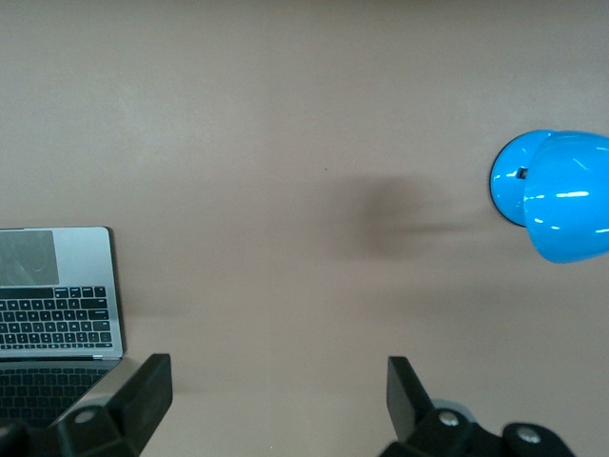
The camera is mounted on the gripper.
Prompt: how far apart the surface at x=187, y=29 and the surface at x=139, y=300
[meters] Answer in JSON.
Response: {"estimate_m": 0.409}

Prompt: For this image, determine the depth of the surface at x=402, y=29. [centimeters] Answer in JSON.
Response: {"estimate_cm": 51.3}

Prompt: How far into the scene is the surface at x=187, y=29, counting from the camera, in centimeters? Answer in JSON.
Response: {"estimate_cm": 51.4}

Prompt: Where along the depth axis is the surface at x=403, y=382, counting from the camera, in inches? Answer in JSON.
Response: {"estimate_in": 4.9}

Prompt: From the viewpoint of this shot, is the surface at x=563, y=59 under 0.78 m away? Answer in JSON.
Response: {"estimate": true}

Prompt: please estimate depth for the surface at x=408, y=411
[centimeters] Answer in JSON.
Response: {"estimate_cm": 11.7}

